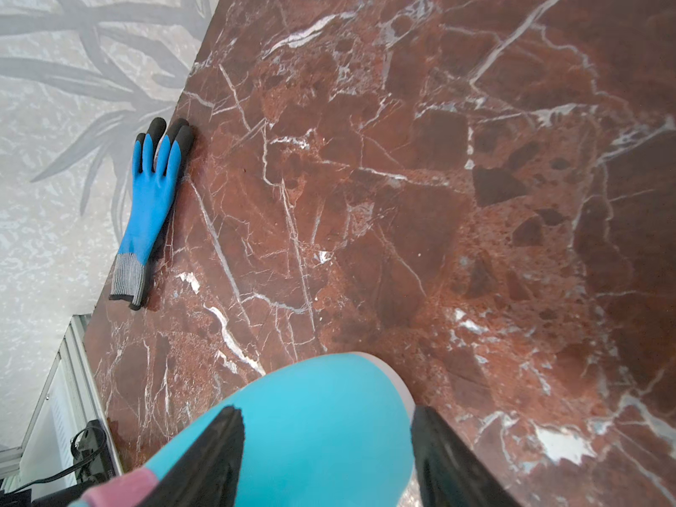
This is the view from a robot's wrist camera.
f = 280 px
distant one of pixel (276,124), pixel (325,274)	pixel (276,124)
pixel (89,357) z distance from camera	437 millimeters
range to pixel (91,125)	417 millimeters
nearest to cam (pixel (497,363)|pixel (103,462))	pixel (497,363)
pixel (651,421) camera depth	129 millimeters
